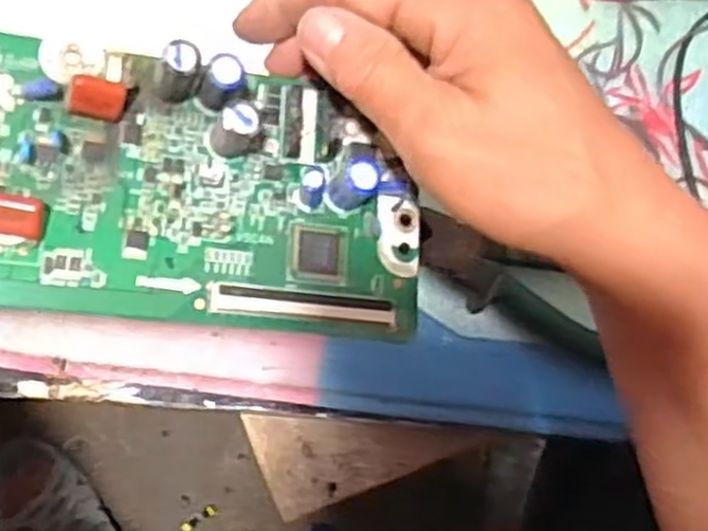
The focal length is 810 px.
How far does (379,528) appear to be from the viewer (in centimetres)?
73.9

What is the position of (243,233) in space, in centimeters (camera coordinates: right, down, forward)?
(-3.7, -1.1, 26.6)

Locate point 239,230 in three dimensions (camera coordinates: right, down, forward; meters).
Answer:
(-0.038, -0.012, 0.266)

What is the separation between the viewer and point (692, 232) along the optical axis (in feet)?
0.768

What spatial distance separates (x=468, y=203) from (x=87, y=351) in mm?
267

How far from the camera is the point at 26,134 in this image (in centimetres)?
24.8

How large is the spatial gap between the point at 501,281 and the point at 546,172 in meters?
0.197

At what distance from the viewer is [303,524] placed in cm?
72.0

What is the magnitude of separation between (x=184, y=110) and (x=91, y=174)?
0.038 m

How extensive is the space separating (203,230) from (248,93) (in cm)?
5.1

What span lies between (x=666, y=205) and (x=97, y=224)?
167 millimetres

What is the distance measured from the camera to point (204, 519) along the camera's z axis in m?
0.718

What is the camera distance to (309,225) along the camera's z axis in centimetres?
27.3

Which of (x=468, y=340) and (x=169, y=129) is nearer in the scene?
(x=169, y=129)

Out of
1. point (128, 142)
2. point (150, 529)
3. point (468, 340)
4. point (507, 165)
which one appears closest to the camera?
point (507, 165)

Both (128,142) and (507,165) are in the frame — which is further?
(128,142)

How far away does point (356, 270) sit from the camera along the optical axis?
0.276 meters

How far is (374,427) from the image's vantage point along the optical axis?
0.454 meters

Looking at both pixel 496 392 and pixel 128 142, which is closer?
pixel 128 142

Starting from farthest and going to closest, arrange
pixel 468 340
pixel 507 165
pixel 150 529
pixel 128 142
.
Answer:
pixel 150 529 → pixel 468 340 → pixel 128 142 → pixel 507 165

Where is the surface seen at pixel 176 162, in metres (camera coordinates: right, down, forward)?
(-0.059, -0.034, 0.263)

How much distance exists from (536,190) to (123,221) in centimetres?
12.6

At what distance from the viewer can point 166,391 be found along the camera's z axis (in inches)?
17.22
